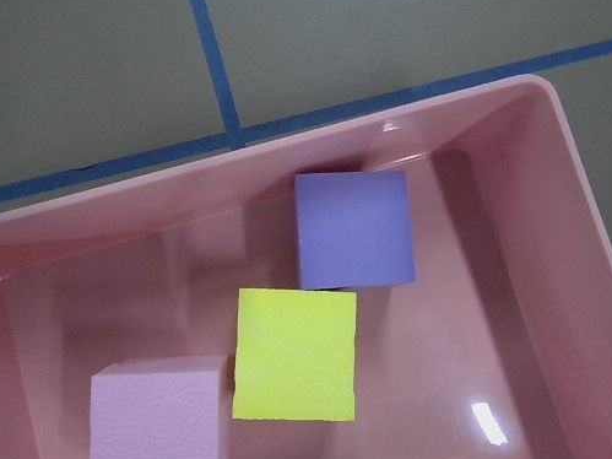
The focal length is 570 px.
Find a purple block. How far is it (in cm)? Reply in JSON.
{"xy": [353, 214], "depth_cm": 30.1}
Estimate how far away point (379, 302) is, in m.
0.36
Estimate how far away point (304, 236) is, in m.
0.30
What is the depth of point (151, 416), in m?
0.27
